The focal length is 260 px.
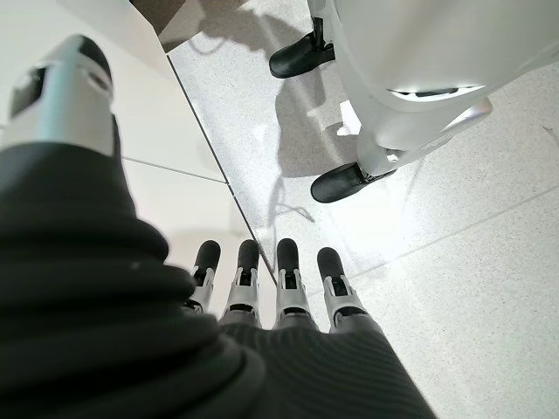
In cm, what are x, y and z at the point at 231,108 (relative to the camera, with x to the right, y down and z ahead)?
(-5.8, -23.1, 58.9)

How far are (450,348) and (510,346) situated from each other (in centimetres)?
10.9

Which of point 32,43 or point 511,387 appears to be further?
point 511,387

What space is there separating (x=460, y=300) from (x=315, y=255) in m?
0.288

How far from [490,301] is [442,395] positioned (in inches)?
8.34

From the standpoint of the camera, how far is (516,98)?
1.622 feet

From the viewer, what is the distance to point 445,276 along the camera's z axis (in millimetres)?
511

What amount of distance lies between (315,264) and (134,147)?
16.53 inches

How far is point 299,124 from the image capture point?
1.852 ft

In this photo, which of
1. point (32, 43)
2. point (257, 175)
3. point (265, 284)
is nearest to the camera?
point (32, 43)

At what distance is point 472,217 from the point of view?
504 millimetres

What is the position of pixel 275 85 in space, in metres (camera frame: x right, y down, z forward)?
(0.040, -0.275, 0.574)

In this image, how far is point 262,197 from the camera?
0.575 meters

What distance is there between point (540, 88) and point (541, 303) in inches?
16.26

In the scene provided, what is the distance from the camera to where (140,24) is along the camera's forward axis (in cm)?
46.8

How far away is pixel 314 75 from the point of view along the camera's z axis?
0.562 meters

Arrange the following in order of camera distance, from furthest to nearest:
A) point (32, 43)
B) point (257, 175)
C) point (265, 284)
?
1. point (257, 175)
2. point (265, 284)
3. point (32, 43)

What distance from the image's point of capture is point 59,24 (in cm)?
25.5

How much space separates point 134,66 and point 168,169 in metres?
0.173

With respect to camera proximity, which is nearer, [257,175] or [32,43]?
[32,43]

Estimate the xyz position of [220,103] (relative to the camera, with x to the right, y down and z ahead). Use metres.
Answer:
(-0.084, -0.245, 0.594)

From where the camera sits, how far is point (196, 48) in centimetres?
60.4

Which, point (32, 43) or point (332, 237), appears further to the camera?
point (332, 237)
